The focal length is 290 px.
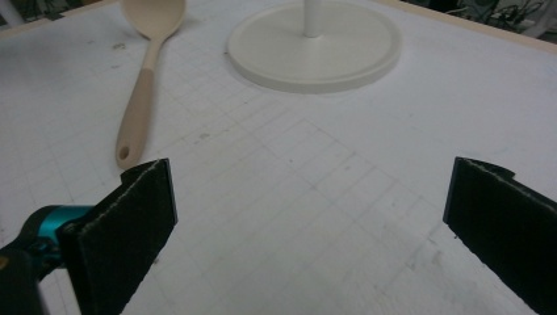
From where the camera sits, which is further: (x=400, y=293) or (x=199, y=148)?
(x=199, y=148)

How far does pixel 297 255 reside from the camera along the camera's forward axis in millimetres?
175

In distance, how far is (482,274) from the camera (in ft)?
0.522

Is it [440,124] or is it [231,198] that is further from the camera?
[440,124]

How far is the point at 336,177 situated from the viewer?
0.213 m

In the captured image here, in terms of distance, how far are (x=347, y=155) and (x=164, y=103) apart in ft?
0.624

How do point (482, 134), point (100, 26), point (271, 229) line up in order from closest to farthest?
point (271, 229)
point (482, 134)
point (100, 26)

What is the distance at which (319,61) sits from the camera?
30.3 centimetres

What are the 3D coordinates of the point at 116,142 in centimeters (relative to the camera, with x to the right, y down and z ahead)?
(-13.6, -1.2, 23.8)

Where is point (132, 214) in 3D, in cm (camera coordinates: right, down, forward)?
(-3.5, 1.4, 6.9)

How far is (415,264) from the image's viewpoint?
0.166 m

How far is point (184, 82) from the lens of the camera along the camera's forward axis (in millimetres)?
315

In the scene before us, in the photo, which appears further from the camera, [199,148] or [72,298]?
[199,148]

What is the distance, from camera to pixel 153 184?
7.8 centimetres

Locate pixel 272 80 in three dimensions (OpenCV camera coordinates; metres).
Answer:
(-0.006, -0.077, 0.289)

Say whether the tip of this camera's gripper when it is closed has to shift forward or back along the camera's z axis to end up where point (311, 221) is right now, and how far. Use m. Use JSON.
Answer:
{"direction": "forward", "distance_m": 0.078}

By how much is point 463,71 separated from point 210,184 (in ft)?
0.903

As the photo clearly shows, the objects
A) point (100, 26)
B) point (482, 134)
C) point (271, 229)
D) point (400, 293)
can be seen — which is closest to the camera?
point (400, 293)

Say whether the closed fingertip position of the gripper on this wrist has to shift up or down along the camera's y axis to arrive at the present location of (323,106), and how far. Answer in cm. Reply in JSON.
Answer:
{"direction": "up", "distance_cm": 5.4}

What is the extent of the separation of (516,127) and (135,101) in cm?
33.5

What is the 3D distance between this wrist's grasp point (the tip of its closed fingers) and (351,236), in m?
0.089

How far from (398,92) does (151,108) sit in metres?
0.244

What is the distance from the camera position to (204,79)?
314mm

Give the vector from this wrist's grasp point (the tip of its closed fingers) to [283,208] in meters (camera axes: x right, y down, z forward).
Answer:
(-0.005, 0.029, 0.086)

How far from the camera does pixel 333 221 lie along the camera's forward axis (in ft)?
0.619

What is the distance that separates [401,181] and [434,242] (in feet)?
0.155

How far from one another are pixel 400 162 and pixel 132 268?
199 millimetres
